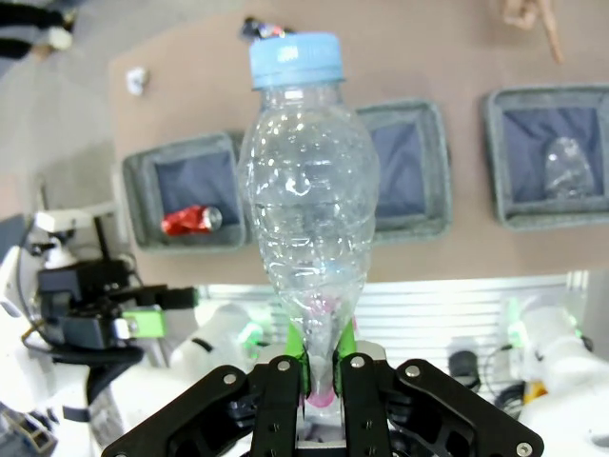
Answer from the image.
* **closer: the pink-labelled bottle seen at (308, 191) or pixel (394, 316):** pink-labelled bottle seen at (308, 191)
* **pixel (450, 352) distance from viewpoint (cm):** 78.8
* **closest to lens, pixel (403, 346) or pixel (482, 156):** pixel (482, 156)
* **Euclidean distance pixel (106, 342) to pixel (403, 346) (cm):** 72.6
* **sensor-to-pixel (106, 342) distance (cm):** 25.6
* **straight-line distance the pink-labelled bottle seen at (308, 191) to pixel (450, 352) (cm):** 83.8
* **pixel (213, 314) depth estimate (cm):** 92.9
* **line length pixel (213, 314) to pixel (317, 100) (cm):** 90.8
